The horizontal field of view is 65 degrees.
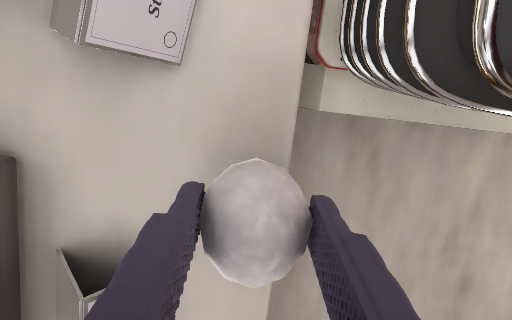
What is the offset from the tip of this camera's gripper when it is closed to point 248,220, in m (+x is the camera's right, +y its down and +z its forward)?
(-0.003, -0.001, -0.041)

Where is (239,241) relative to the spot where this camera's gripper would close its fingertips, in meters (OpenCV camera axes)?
(-0.007, 0.008, -0.042)

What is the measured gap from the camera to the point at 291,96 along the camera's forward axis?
0.775ft

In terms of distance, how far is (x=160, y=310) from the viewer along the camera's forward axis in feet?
0.34

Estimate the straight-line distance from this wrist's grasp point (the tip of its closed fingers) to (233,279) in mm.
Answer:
42

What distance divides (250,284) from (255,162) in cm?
5.4

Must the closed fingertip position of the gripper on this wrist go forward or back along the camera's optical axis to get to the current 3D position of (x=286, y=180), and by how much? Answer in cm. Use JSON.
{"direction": "back", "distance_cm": 2.5}

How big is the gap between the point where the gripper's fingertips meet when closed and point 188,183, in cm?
3.7

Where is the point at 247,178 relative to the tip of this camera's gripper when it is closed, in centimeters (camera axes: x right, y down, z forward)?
(-0.4, -1.8, -3.1)

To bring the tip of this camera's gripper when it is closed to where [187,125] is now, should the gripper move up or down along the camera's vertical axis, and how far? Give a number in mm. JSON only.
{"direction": "up", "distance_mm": 47}

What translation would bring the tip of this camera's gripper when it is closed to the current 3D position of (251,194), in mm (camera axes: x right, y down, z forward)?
(-2, -11, -37)

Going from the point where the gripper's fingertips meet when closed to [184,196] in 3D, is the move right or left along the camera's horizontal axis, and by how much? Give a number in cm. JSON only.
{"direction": "left", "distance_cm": 3.2}

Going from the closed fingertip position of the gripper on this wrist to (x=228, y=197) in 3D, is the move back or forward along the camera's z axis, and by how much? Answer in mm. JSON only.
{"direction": "back", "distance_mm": 35}

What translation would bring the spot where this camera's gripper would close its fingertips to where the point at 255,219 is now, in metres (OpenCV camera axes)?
(0.000, -0.001, -0.041)

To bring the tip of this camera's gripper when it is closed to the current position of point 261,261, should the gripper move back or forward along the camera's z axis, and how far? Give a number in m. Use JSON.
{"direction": "back", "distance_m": 0.041}

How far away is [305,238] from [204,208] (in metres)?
0.05

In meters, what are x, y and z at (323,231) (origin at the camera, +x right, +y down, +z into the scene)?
(0.028, 0.030, 0.168)

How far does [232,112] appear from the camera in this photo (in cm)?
23.8

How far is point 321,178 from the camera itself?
3.738 feet

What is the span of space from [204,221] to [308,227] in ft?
0.16
